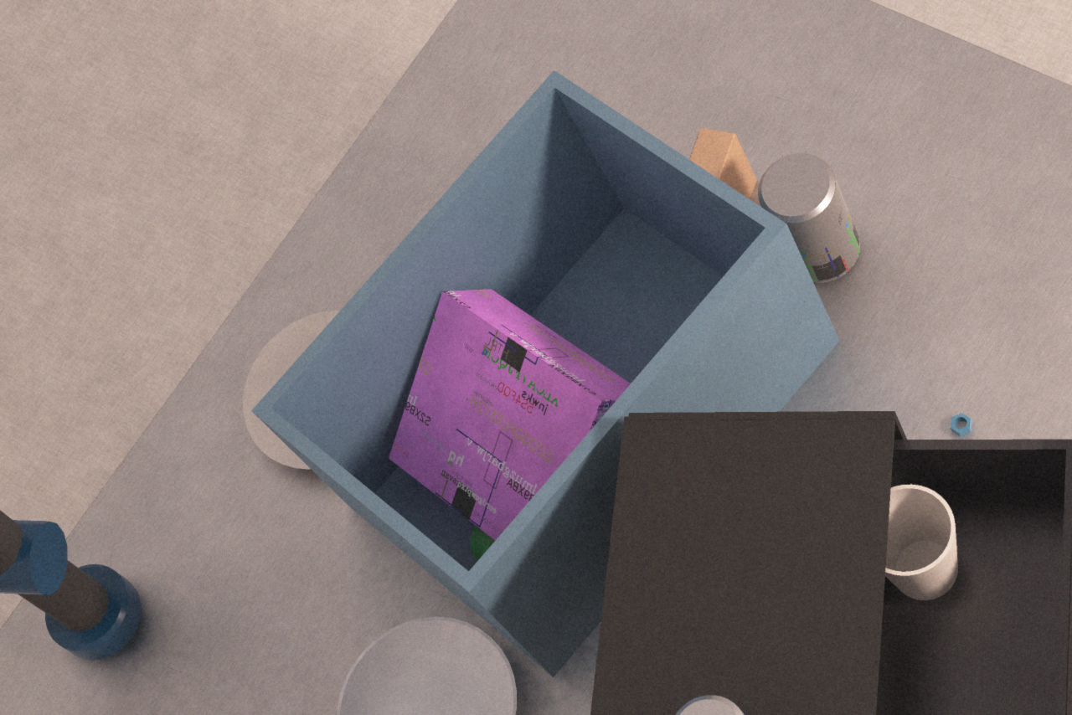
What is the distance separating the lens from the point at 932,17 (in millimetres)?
2974

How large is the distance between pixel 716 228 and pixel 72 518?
4.354 feet

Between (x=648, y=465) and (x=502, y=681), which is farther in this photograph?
(x=502, y=681)

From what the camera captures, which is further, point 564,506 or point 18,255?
point 18,255

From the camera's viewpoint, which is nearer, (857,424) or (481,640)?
(857,424)

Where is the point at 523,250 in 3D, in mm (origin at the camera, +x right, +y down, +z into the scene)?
(-11, -94, 2098)

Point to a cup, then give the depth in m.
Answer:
(920, 542), 1.831 m

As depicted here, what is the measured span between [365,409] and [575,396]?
0.698 ft

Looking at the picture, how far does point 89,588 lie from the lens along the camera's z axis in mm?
2103

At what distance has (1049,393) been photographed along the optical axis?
6.518ft

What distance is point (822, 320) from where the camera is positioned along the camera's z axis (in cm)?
201.8

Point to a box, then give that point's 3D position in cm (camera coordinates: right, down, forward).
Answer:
(497, 407), at (-3.3, 4.2, 199.9)

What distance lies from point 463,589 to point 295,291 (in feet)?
1.63

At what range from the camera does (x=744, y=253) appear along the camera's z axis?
1876 millimetres

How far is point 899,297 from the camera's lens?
2.06 metres

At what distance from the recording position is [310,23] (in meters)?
3.27

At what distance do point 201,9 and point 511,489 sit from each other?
153.5 centimetres

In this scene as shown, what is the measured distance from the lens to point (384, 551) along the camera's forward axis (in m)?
2.11

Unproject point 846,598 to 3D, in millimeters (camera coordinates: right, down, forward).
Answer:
(223, 173, 1717)
